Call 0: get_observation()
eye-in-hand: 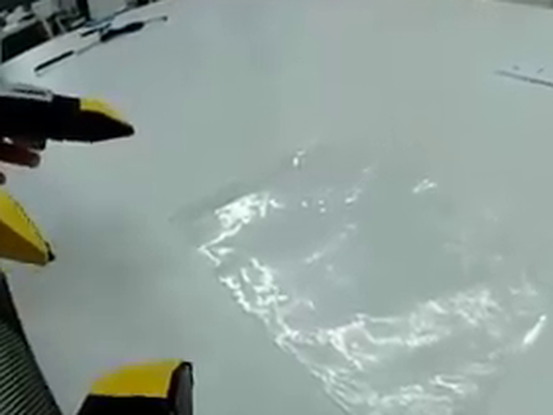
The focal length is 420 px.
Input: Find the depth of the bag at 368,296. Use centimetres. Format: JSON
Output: {"value_cm": 23.3}
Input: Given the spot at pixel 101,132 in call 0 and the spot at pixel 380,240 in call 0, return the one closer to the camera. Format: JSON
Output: {"value": "spot at pixel 380,240 in call 0"}
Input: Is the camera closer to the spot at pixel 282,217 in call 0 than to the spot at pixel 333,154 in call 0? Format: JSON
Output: {"value": true}
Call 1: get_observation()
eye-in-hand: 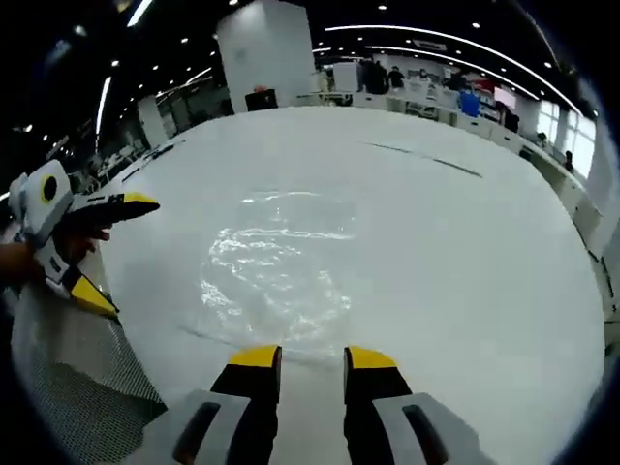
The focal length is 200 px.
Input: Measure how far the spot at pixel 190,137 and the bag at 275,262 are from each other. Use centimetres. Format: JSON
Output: {"value_cm": 121.1}
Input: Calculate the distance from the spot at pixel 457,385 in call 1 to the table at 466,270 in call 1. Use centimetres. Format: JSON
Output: {"value_cm": 12.9}
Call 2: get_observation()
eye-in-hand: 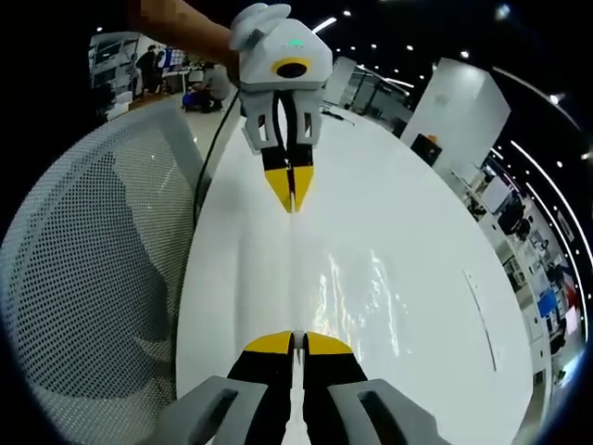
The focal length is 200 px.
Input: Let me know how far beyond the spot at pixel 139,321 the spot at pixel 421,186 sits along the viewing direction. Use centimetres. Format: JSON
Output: {"value_cm": 54.2}
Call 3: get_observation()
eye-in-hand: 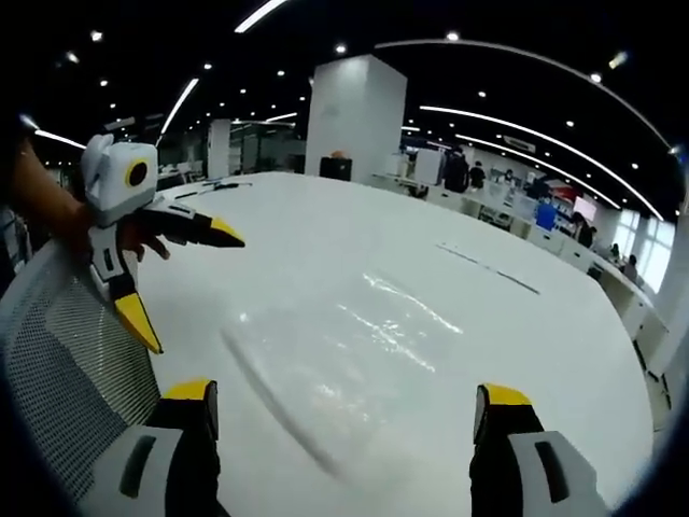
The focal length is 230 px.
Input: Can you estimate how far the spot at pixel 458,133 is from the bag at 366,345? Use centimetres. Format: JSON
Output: {"value_cm": 640.2}
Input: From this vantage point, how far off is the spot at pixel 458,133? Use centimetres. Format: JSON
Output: {"value_cm": 450.8}
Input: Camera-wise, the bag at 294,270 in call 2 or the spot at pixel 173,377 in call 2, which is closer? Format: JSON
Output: {"value": "spot at pixel 173,377 in call 2"}
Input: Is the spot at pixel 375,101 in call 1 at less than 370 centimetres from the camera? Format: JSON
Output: {"value": true}
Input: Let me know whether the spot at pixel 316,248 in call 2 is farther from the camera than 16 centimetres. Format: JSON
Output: {"value": true}
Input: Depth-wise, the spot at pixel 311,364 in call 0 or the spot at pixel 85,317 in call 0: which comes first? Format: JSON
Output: {"value": "spot at pixel 311,364 in call 0"}
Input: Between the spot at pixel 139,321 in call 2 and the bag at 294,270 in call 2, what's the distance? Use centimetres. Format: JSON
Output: {"value_cm": 18.7}
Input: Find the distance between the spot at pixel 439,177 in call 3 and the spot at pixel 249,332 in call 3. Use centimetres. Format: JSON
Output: {"value_cm": 265.3}
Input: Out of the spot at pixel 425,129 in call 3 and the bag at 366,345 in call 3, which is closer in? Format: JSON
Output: {"value": "bag at 366,345 in call 3"}
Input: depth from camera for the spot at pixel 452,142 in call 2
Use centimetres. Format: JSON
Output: {"value_cm": 170.9}
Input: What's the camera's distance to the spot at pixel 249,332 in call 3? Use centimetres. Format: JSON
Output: {"value_cm": 23.1}
